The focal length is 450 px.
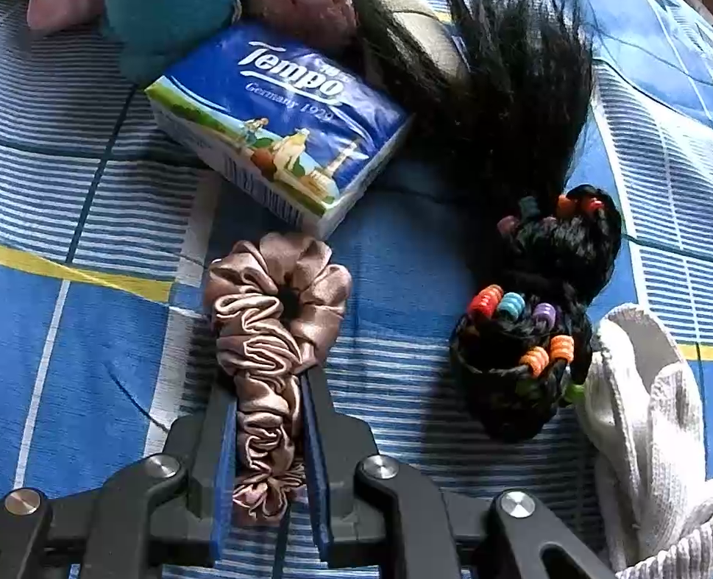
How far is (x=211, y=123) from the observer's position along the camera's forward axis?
121 millimetres

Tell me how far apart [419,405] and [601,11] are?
28.6cm

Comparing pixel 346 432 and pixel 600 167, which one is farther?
pixel 600 167

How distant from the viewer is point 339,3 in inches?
5.31

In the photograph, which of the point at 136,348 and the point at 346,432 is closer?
the point at 346,432

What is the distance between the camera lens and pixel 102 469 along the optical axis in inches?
4.03

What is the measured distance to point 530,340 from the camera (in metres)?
0.113

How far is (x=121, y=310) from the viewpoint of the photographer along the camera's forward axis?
12.0 cm

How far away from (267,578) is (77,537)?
6.2 cm

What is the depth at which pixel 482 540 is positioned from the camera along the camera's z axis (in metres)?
0.070

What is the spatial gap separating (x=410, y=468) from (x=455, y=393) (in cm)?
5.3

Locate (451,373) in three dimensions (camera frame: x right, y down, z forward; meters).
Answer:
(0.028, 0.025, 0.130)

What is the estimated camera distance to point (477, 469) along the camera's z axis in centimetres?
12.4

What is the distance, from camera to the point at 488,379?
0.369 ft

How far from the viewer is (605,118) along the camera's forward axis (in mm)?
191

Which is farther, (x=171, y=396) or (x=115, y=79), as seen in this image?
(x=115, y=79)

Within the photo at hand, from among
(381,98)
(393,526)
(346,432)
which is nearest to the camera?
(393,526)

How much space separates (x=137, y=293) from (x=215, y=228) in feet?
0.105

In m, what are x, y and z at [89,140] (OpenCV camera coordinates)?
(-0.096, -0.054, 0.137)

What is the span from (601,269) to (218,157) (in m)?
0.121

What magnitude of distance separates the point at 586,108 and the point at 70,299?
0.579 ft

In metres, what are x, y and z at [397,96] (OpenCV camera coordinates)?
(0.015, -0.062, 0.138)

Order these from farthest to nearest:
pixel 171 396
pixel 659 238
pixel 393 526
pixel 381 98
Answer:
pixel 659 238 → pixel 381 98 → pixel 171 396 → pixel 393 526
